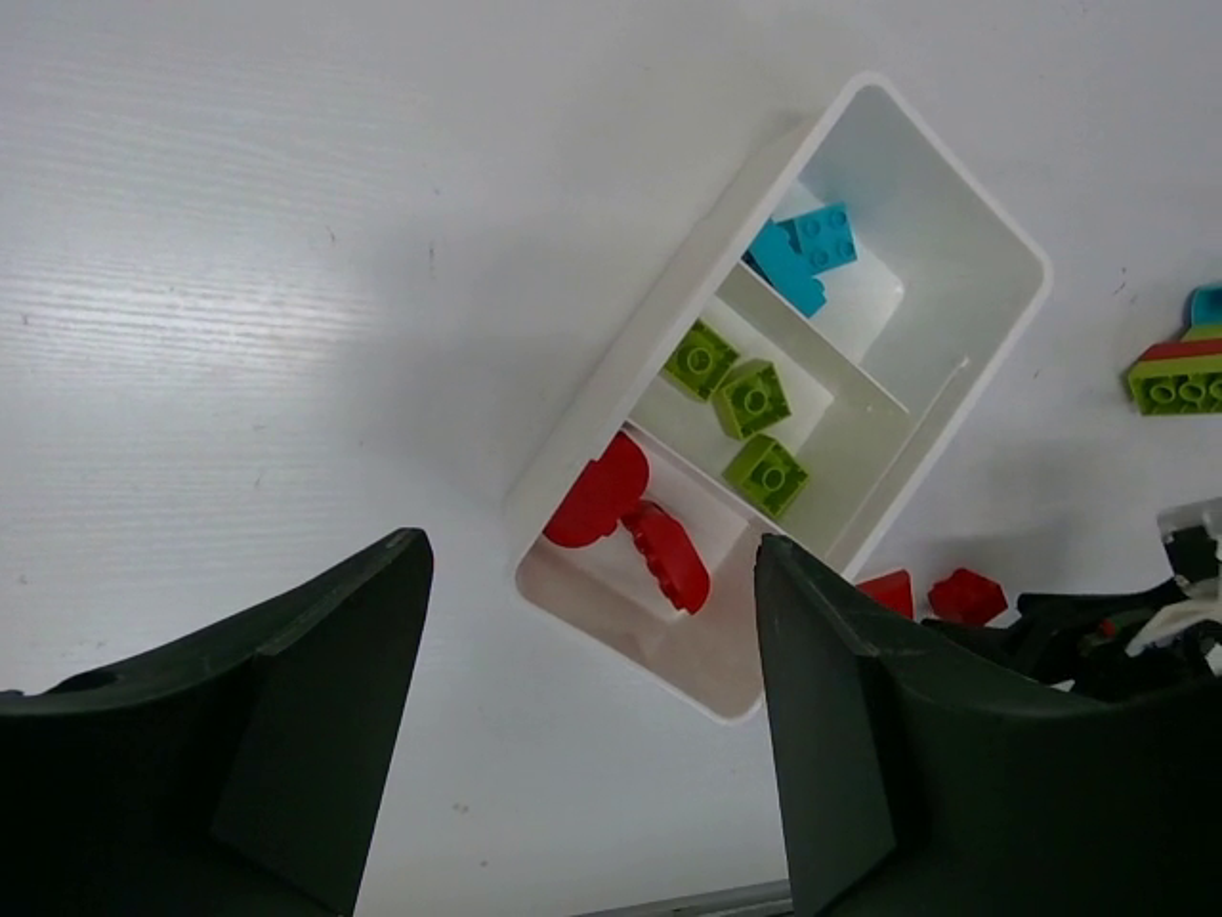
For the lime green brick at (749,402) to reach the red lego at (965,597), which vertical direction in the image does it need to move?

down

To get to the red lego at (965,597) in this view, which way must the lime green brick at (749,402) slide, left or right?

right

Is the lime green brick at (749,402) narrower than 0.7 inches or not? (yes/no)

No.

